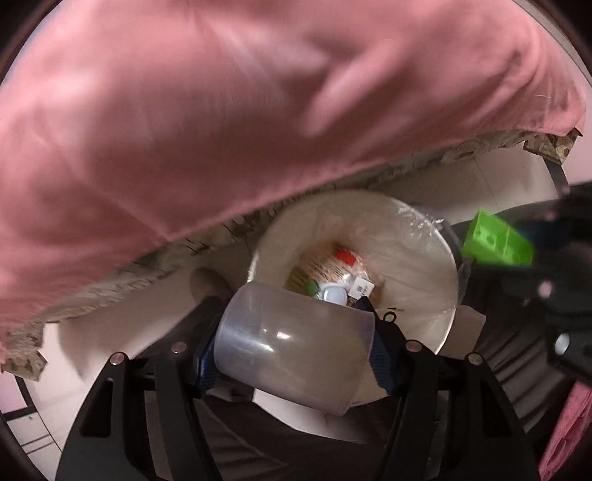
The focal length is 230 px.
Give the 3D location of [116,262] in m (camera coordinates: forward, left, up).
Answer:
(0.116, 0.122, -0.011)

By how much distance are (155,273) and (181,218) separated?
0.141m

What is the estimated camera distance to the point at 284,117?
3.38 inches

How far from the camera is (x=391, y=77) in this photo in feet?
0.253

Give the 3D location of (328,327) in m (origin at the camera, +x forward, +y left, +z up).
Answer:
(0.078, -0.011, -0.029)

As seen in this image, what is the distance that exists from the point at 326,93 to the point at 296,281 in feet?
1.466

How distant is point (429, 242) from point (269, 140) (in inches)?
9.40

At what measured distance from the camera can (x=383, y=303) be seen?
1.424 feet

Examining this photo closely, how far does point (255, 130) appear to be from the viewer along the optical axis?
0.281 ft

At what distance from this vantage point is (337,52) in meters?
0.067

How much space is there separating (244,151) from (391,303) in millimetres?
393

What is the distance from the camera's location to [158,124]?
0.203 feet

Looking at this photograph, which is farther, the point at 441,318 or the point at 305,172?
the point at 441,318

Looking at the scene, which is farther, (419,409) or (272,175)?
(272,175)

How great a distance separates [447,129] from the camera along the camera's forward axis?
119 mm

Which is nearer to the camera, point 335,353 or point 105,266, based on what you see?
point 335,353

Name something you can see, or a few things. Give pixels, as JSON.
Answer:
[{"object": "clear cup", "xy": [292, 343]}]

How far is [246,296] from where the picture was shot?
0.086m
